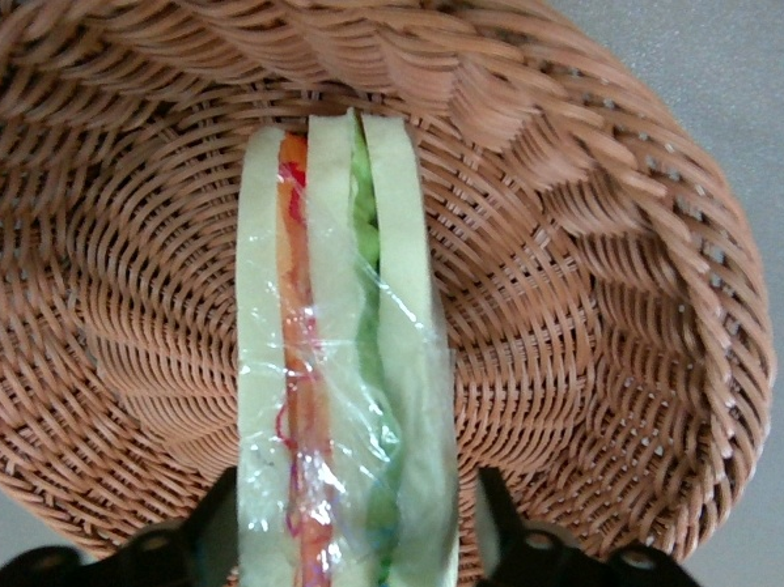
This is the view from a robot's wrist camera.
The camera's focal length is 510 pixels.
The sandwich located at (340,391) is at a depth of 120 millimetres.
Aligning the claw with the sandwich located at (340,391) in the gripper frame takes 3 millimetres to the left and 42 millimetres up.
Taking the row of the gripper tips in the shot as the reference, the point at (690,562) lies below it.
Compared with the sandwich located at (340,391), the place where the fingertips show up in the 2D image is lower.
